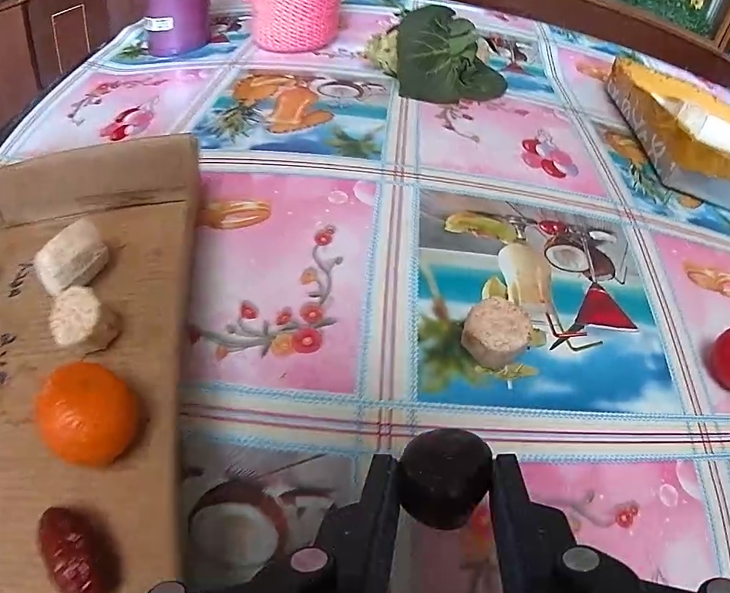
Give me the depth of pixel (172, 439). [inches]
~5.9 inches
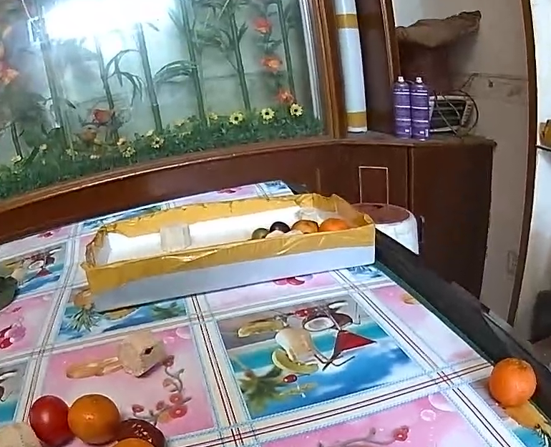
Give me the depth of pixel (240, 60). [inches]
~58.2 inches
